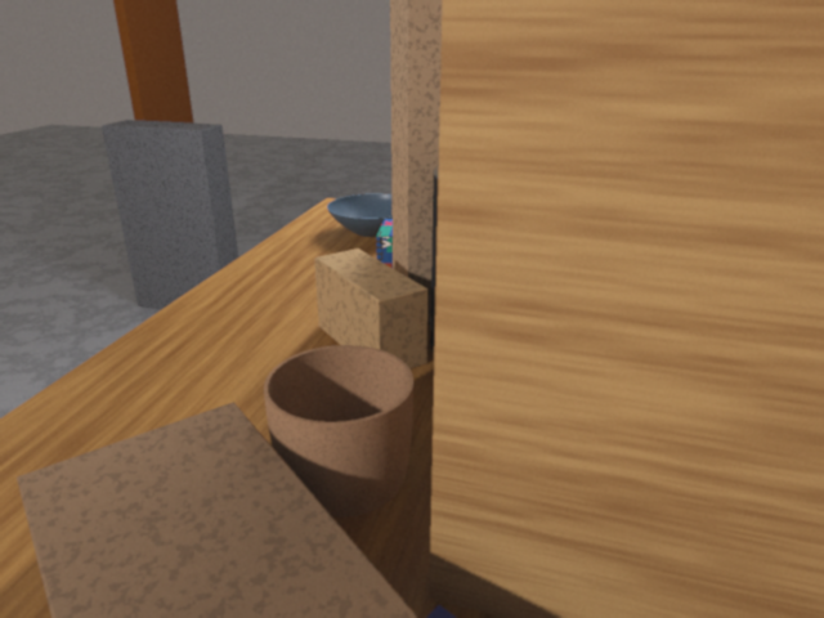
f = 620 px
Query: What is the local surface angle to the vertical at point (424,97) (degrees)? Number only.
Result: 0
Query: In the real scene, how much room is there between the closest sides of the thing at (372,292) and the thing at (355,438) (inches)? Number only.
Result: 1.9
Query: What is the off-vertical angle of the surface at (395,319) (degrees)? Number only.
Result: 0
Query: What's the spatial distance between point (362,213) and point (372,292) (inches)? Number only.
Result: 10.9
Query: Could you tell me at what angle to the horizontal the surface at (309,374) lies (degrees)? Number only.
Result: 89
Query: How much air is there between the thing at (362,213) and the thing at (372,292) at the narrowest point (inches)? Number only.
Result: 5.4
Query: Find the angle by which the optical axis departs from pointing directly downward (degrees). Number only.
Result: 65
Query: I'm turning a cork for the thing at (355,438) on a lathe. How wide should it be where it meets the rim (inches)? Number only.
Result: 2.2
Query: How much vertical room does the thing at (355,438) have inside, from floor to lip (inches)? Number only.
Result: 1.7
